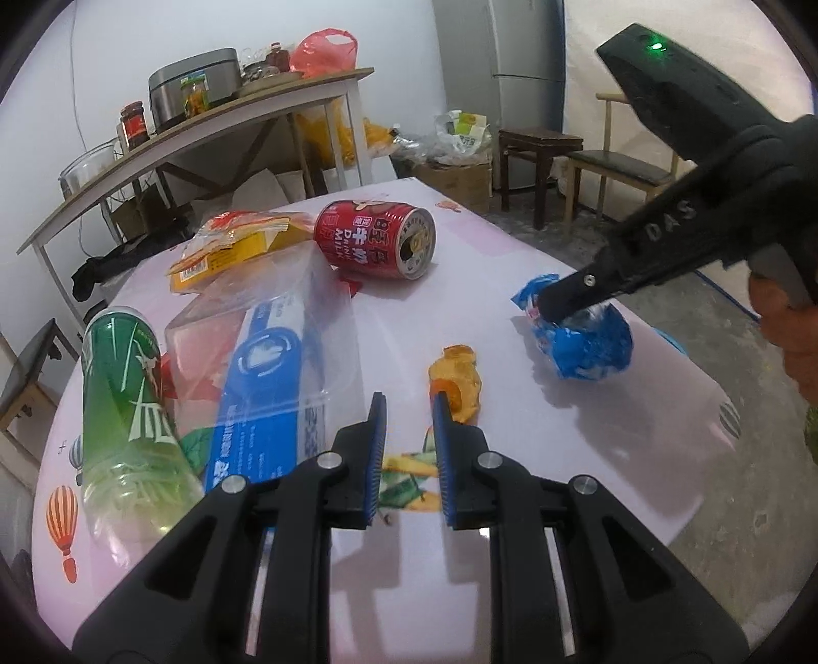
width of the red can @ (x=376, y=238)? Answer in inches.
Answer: Approximately 2.4 inches.
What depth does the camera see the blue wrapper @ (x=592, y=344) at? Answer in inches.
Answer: Somewhere near 5.5 inches.
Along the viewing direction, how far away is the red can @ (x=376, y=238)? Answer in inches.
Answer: 9.1 inches or so.
